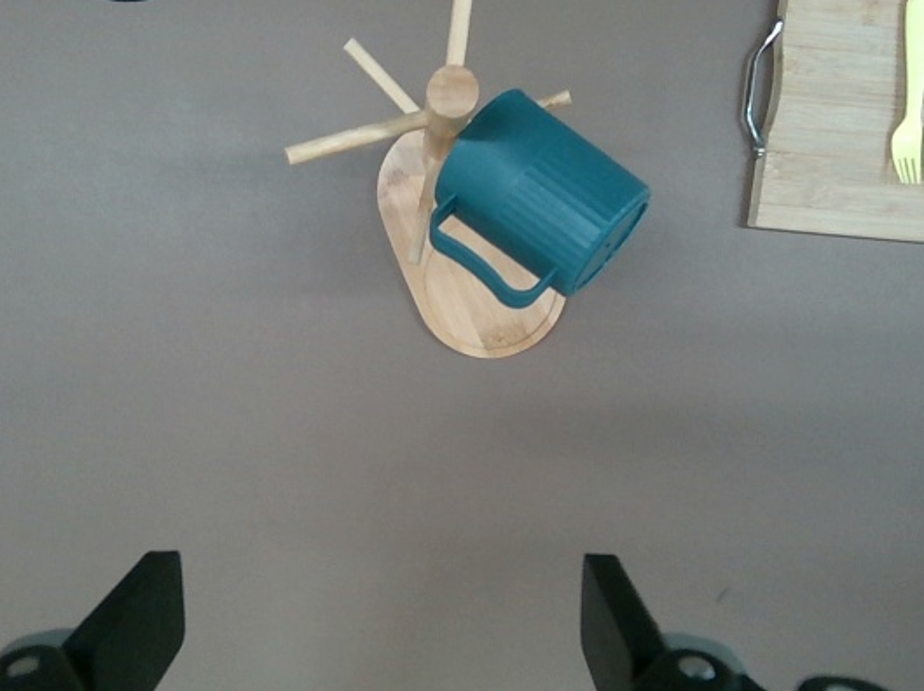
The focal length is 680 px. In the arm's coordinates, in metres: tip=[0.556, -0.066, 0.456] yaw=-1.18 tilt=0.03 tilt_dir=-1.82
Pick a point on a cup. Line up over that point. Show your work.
Cup: pixel (551, 201)
Going straight down, the gripper lands at: (404, 355)
Error right in the image ≈ 0.083 m
Error up in the image ≈ 0.113 m
Image right, in the arm's axes = (cos(yaw), sin(yaw)) = (cos(-1.18), sin(-1.18)) = (0.381, -0.925)
Image up, in the arm's axes = (-sin(yaw), cos(yaw)) = (0.925, 0.381)
Move = error right × image right + error up × image up = 0.083 × (0.381, -0.925) + 0.113 × (0.925, 0.381) = (0.136, -0.034) m
Target = tip + move = (0.556, -0.066) + (0.136, -0.034) = (0.692, -0.100) m
Distance to move = √(0.136² + (-0.034)²) = 0.140 m
Lined up before the move (within 0.02 m)? 0.140 ≥ 0.02, so no
